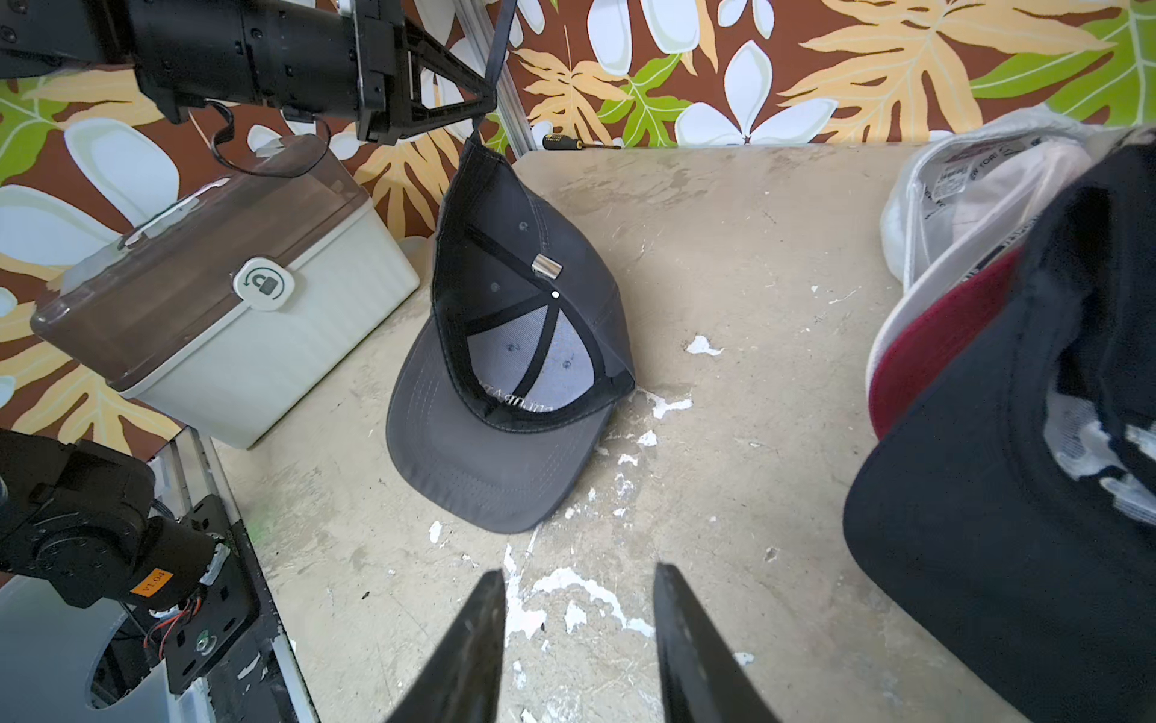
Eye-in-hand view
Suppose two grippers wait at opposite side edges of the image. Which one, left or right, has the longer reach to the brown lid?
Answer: right
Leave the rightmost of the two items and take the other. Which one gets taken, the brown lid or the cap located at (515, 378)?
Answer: the brown lid
